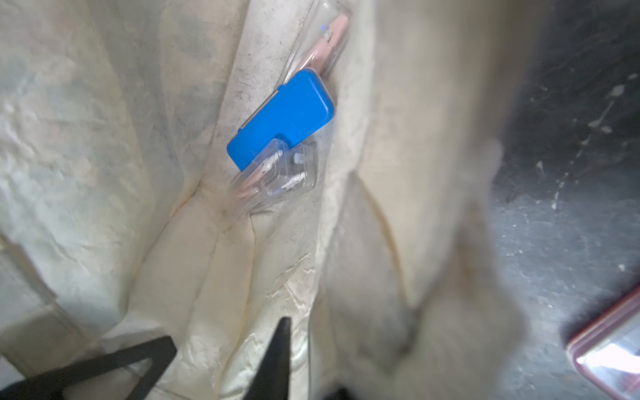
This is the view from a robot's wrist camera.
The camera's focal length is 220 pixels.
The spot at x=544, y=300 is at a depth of 16 centimeters.
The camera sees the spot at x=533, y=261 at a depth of 16 centimeters.
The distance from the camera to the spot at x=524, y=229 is 16 centimeters.
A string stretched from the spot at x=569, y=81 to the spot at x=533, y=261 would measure 11 centimeters.
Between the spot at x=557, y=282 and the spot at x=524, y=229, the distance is 4 centimeters.
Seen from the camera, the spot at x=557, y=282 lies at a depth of 15 centimeters.
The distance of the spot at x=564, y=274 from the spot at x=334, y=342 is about 18 centimeters.
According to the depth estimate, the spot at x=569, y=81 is 14 centimeters from the camera.
